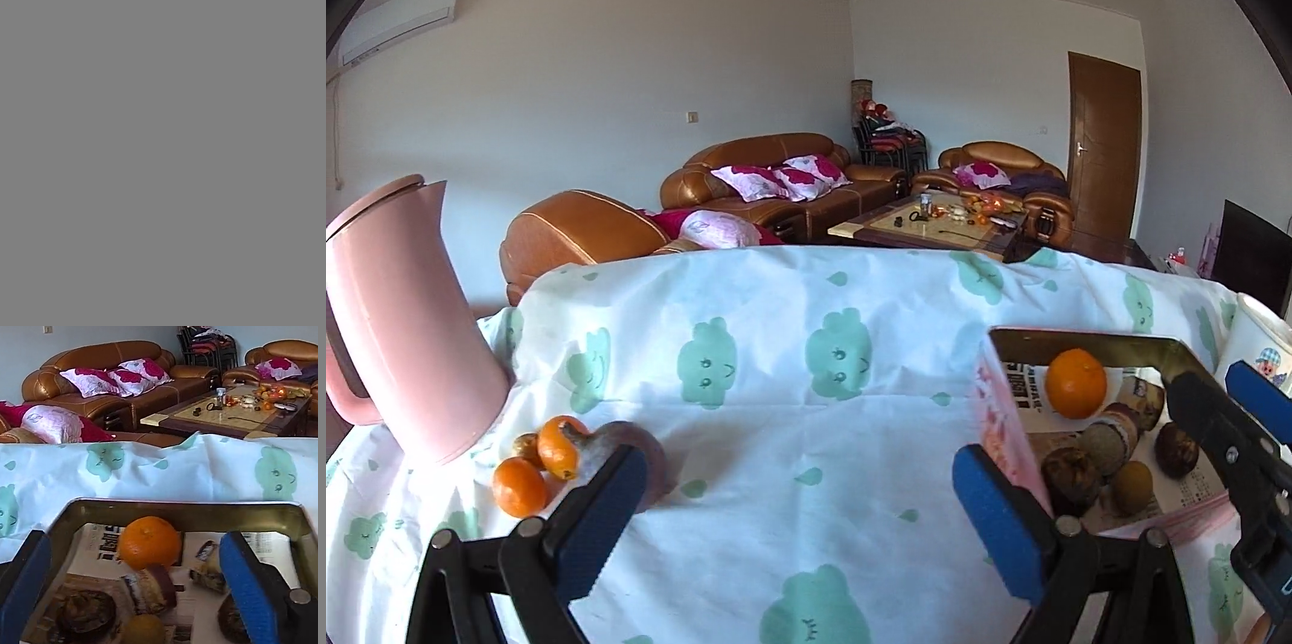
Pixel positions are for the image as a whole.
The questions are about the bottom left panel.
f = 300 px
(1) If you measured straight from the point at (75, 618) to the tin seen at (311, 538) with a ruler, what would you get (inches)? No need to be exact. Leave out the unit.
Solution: 7
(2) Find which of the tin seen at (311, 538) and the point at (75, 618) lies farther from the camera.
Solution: tin seen at (311, 538)
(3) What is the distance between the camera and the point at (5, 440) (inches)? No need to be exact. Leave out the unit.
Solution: 42
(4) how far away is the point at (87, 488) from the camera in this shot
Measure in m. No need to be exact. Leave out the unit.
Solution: 0.29
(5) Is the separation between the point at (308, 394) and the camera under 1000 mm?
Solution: no
